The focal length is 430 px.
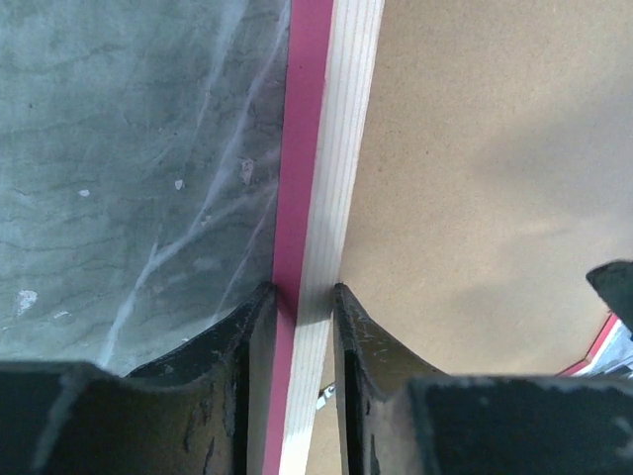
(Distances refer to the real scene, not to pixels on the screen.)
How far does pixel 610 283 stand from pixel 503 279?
0.253 feet

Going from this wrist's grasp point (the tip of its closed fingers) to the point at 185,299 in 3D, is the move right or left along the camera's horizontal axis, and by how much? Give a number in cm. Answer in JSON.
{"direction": "left", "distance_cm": 3.8}

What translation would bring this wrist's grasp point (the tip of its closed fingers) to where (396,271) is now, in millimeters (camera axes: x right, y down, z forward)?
(36, -5, 23)

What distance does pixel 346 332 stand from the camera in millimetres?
98

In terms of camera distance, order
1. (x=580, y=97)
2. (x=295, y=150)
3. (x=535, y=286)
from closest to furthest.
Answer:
(x=295, y=150), (x=580, y=97), (x=535, y=286)

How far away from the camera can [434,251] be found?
0.587ft

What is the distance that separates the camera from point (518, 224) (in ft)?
0.67

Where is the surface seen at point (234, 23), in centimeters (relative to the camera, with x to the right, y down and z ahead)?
(-2.0, -5.2, 10.4)

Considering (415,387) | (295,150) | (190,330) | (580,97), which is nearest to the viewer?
(415,387)

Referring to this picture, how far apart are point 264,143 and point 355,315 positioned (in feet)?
0.18

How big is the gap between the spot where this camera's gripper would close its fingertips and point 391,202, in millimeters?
43

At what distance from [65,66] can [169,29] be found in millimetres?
24

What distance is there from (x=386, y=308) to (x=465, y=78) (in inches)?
3.73

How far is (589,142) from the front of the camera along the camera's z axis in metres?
0.20

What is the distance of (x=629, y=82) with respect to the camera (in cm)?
18.9

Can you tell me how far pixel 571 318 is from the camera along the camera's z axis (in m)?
0.31

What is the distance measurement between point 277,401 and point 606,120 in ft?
0.64

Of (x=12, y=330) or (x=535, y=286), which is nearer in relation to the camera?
(x=12, y=330)

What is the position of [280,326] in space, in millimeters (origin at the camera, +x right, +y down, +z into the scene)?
(-13, 32, 154)

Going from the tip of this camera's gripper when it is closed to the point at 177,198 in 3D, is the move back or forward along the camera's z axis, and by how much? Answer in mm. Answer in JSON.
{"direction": "back", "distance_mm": 30}

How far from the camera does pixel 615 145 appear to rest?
21.2 cm

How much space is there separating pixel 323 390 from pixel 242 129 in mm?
122

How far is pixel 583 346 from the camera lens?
361 millimetres

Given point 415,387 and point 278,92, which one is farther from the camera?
point 278,92

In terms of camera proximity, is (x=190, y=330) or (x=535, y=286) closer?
(x=190, y=330)

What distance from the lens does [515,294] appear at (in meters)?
0.24

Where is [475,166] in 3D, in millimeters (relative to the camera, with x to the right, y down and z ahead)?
(62, -27, 164)
